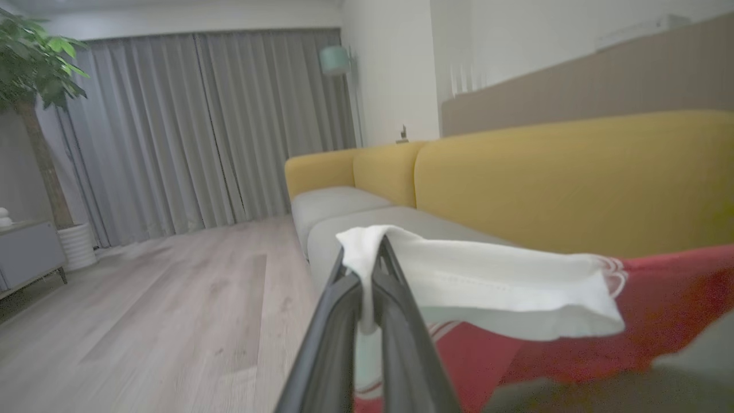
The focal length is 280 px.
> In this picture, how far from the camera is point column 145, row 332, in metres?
1.22 m
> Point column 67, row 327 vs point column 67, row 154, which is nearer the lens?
point column 67, row 327
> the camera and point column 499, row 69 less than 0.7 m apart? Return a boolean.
false
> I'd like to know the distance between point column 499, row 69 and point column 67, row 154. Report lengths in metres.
3.84 m
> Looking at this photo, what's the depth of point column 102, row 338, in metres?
1.21 m
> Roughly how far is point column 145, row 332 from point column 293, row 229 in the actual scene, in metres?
1.54 m
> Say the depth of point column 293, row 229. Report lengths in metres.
2.67 m
